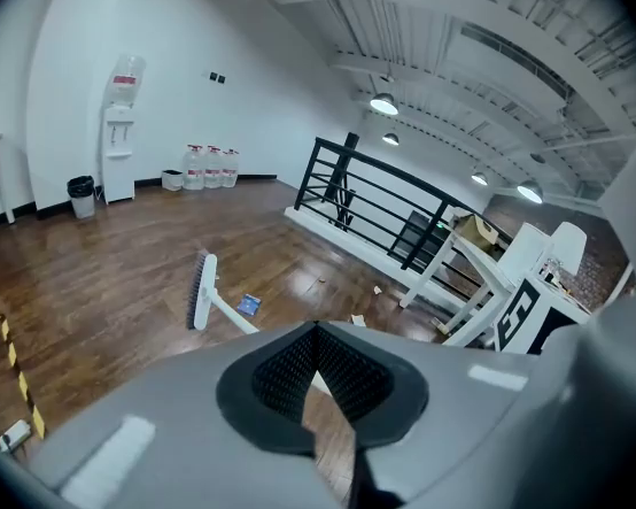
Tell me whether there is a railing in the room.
Yes, there is a black railing in the room.
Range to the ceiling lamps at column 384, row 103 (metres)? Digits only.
2.17
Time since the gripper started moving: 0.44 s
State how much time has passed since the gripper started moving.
0.44 s
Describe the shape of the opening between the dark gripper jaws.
Roughly a diamond or wedge
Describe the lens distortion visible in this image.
Strong wide-angle, fisheye-like distortion
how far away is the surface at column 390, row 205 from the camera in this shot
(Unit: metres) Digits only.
5.45
